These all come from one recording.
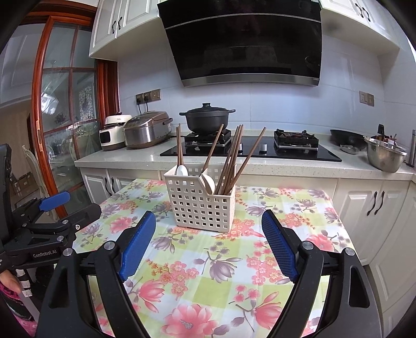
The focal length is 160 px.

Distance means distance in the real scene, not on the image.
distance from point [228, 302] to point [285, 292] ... 0.10 m
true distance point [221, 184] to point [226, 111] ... 0.51 m
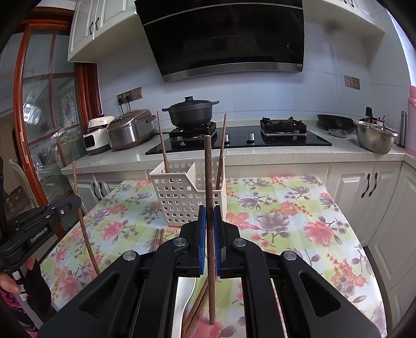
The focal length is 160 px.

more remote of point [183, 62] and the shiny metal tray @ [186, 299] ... point [183, 62]
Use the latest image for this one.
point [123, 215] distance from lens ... 0.43 m
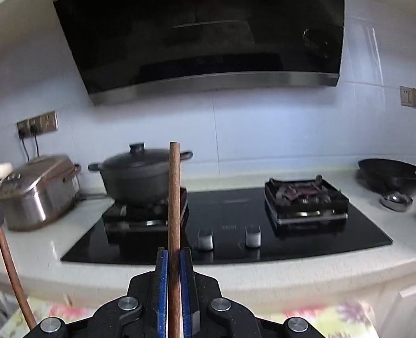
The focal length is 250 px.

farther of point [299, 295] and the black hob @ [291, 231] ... the black hob @ [291, 231]
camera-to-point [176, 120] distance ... 0.92 m
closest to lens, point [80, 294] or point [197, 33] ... point [80, 294]
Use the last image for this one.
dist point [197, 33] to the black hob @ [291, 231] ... 0.61 m
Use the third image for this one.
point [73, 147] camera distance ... 0.95 m
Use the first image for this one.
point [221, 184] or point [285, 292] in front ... point [285, 292]
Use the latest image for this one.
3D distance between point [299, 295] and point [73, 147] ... 1.00 m
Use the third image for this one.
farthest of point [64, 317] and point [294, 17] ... point [294, 17]
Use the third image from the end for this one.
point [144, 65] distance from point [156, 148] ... 0.82 m
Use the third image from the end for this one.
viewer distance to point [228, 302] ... 0.20 m
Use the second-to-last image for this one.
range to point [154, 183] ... 0.32 m
